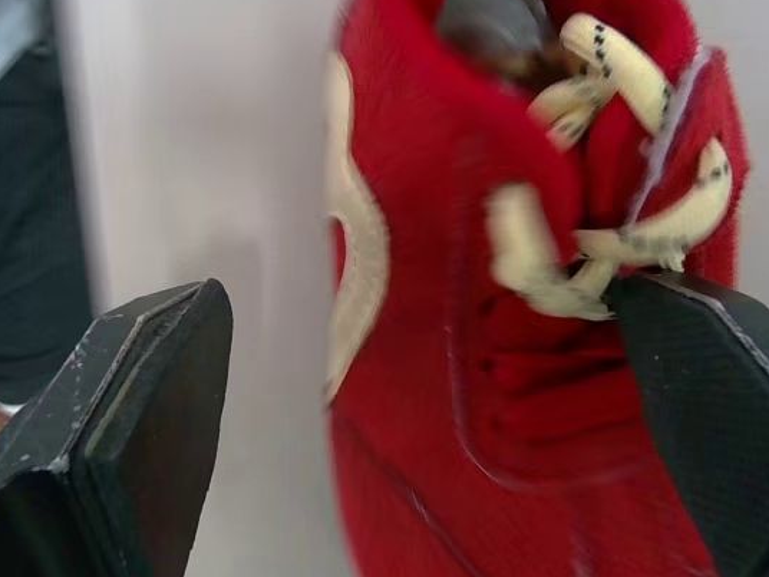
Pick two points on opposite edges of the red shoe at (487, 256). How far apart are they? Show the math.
Real size ≈ 6.7 cm
Edges: (337, 256), (733, 256)
Size in pixels = 733 − 337 = 396 px
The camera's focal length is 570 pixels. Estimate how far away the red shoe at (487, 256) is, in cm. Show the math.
Depth = focal length × real size ÷ size in pixels = 570 × 6.7 ÷ 396 = 9.6 cm
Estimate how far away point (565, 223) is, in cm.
8.3
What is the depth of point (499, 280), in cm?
9.0
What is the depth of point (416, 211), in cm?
9.6
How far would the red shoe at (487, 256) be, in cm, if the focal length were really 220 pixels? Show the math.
Depth = focal length × real size ÷ size in pixels = 220 × 6.7 ÷ 396 = 3.7 cm
